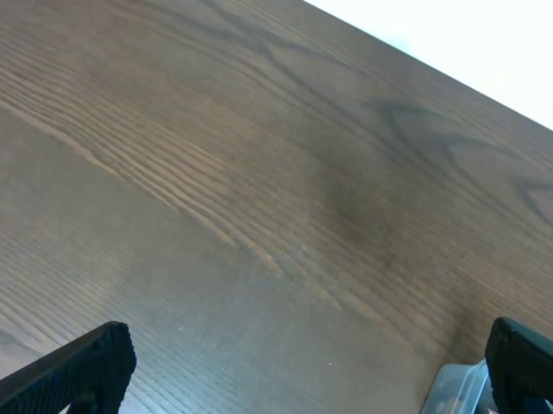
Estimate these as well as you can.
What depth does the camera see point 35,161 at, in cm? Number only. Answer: 44.7
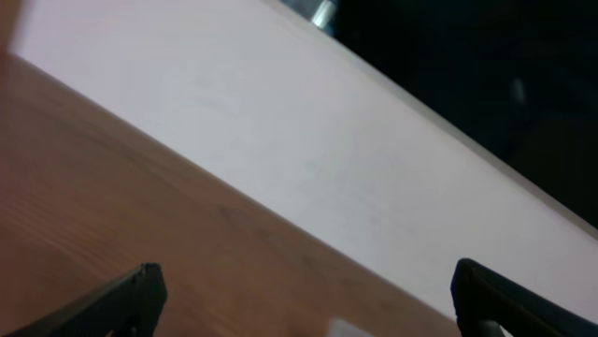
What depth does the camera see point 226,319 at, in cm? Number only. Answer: 38.9
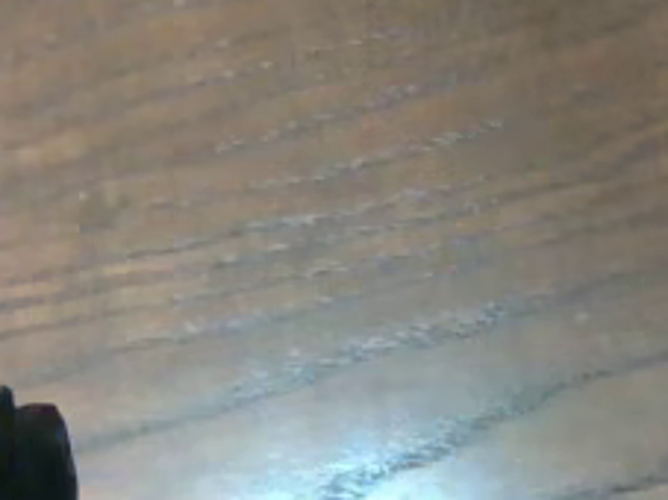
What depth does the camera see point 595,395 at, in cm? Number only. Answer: 20.3
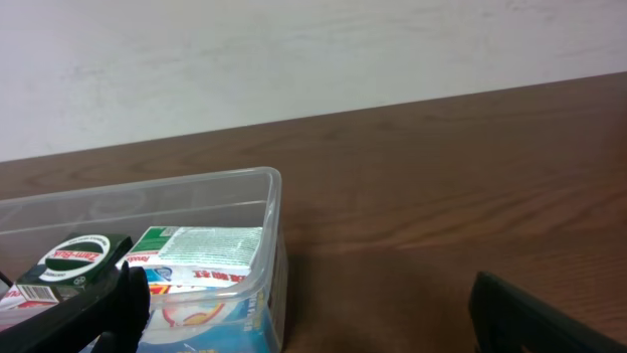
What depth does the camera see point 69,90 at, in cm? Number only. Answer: 57.5
